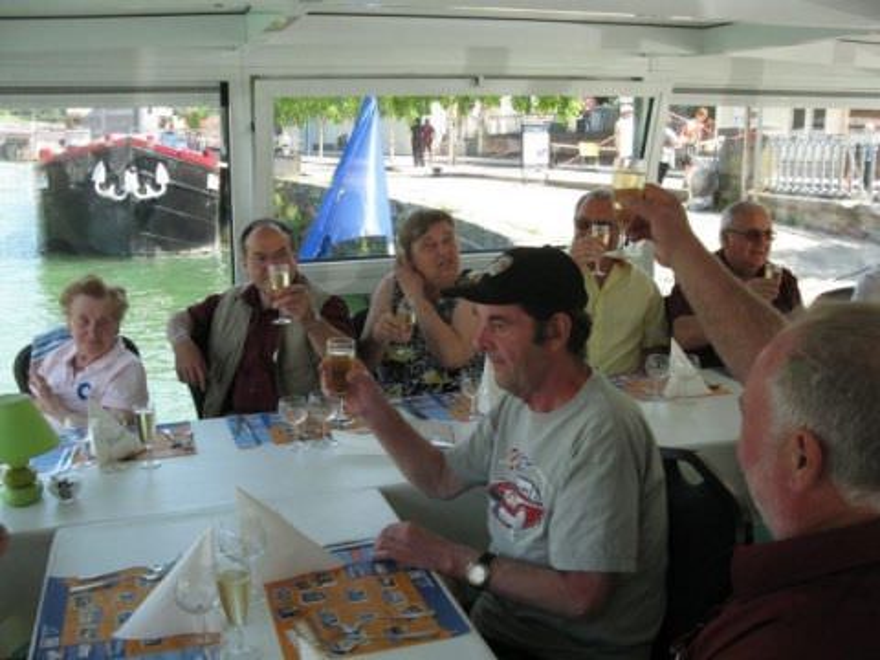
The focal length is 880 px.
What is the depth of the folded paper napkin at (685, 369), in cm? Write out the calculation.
Edge pixels: (672, 338), (672, 398)
Physical size: about 22.0 cm
Size in pixels = 398 - 338 = 60 px
Distance from the camera = focal length * physical size / size in pixels = 880 * 22.0 / 60 = 322.7 cm
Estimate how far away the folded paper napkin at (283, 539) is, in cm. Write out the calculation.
Edge pixels: (237, 489), (337, 565)
Physical size: about 25.3 cm
Size in pixels = sqrt((337 - 237)^2 + (565 - 489)^2) = 126 px
Distance from the camera = focal length * physical size / size in pixels = 880 * 25.3 / 126 = 176.7 cm
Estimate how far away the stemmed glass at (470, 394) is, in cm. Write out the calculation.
Edge pixels: (470, 371), (469, 420)
Physical size: about 17.4 cm
Size in pixels = sqrt((470 - 469)^2 + (420 - 371)^2) = 49 px
Distance from the camera = focal length * physical size / size in pixels = 880 * 17.4 / 49 = 312.5 cm
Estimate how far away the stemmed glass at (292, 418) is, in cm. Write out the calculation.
Edge pixels: (295, 395), (295, 440)
Physical size: about 13.3 cm
Size in pixels = 440 - 395 = 45 px
Distance from the camera = focal length * physical size / size in pixels = 880 * 13.3 / 45 = 260.1 cm
